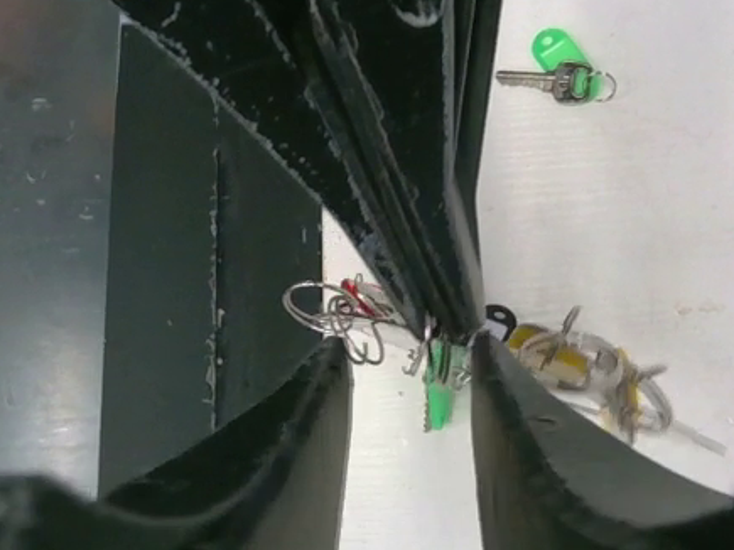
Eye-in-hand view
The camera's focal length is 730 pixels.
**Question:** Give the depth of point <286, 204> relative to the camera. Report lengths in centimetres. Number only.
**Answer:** 41.6

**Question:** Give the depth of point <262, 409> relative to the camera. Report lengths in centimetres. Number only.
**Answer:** 10.2

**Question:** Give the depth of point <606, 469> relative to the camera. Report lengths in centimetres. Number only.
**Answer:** 7.9

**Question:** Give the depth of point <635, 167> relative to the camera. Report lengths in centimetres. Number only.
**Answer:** 37.8

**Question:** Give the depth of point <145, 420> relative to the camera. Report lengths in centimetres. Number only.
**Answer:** 41.3

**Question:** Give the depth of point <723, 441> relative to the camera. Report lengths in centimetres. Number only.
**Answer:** 34.8

